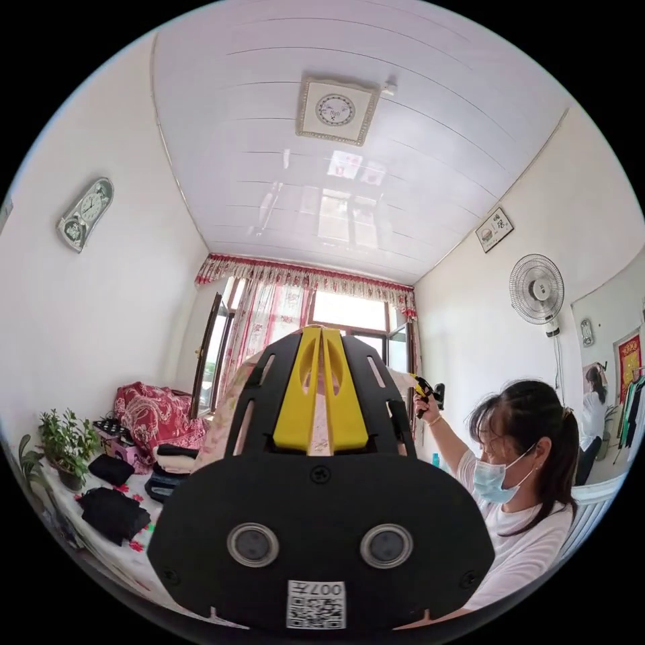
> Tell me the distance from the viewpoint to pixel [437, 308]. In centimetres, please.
220.1 cm
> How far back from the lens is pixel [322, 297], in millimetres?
2783 mm
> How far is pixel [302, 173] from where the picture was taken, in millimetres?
1337 mm
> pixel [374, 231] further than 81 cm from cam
yes
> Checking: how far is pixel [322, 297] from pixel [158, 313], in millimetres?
2151 mm
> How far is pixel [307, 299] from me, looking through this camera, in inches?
99.0 in
